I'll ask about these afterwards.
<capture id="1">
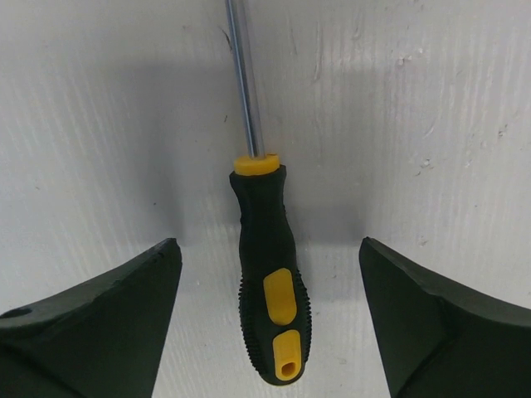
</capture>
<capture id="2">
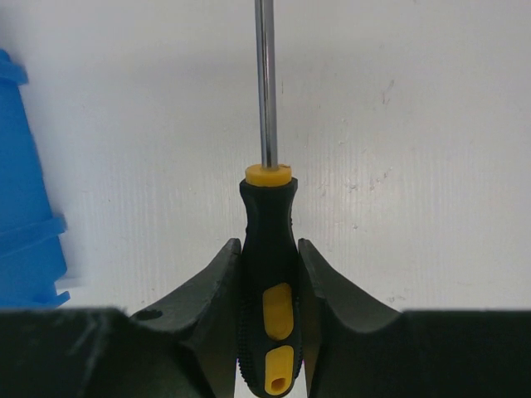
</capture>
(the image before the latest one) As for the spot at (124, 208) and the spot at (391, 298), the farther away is the spot at (124, 208).
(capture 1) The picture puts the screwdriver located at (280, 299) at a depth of one hundred thirty-eight millimetres.
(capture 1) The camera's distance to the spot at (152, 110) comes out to one hundred thirty-four millimetres.
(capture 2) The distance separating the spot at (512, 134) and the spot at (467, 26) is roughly one hundred millimetres.
